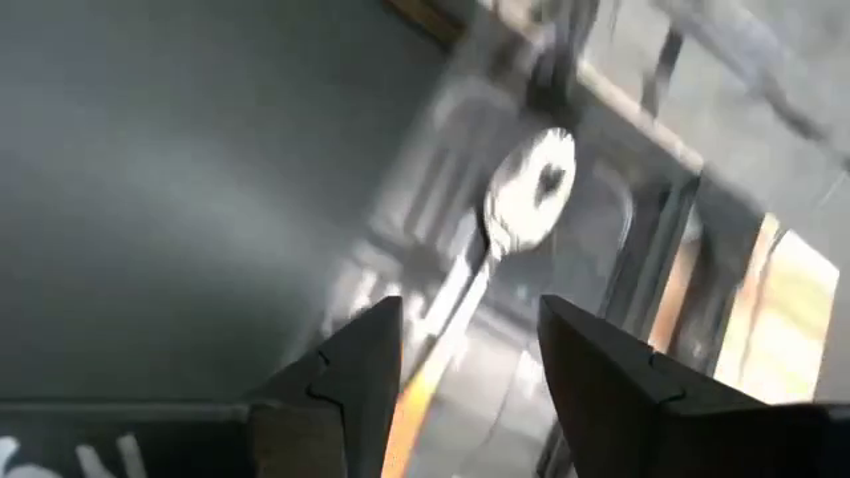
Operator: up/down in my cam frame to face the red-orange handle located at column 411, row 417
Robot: down
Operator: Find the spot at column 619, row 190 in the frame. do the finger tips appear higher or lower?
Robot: lower
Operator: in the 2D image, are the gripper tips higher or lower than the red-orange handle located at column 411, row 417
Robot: higher
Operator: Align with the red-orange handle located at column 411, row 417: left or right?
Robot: left
